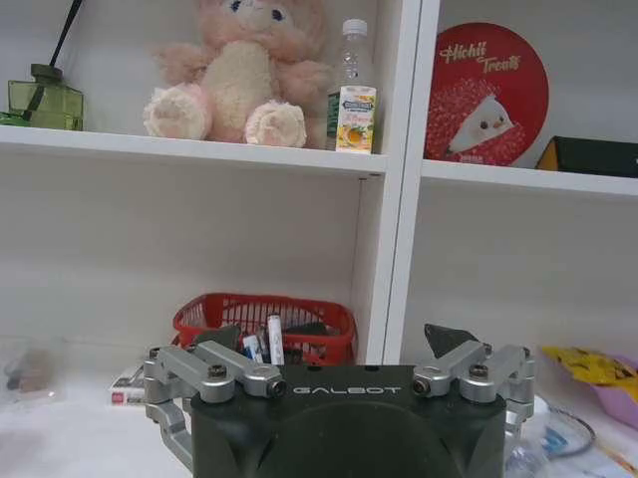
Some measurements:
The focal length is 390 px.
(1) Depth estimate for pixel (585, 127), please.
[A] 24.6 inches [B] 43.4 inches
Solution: [A] 24.6 inches
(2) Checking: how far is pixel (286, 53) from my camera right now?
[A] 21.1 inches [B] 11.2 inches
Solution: [A] 21.1 inches
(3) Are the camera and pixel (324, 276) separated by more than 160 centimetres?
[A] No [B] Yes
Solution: [A] No
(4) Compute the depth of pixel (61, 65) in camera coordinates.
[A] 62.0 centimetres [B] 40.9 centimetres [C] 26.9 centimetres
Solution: [A] 62.0 centimetres
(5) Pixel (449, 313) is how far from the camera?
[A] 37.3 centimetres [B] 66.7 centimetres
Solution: [B] 66.7 centimetres
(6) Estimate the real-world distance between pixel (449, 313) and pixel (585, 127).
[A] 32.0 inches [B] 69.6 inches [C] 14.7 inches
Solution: [C] 14.7 inches
